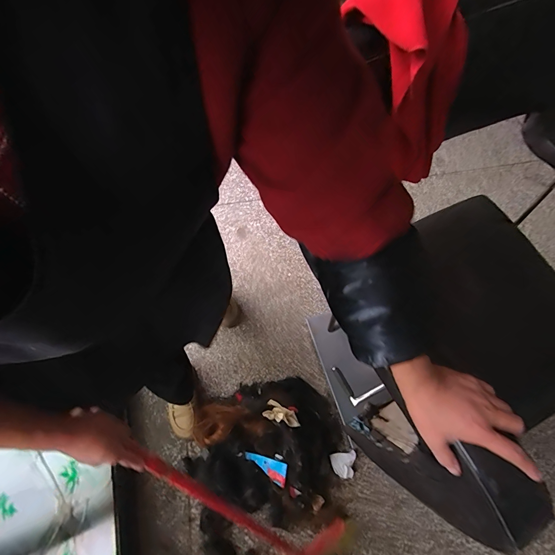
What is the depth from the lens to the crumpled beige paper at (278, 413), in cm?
100.1
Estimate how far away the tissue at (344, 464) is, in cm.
99.5
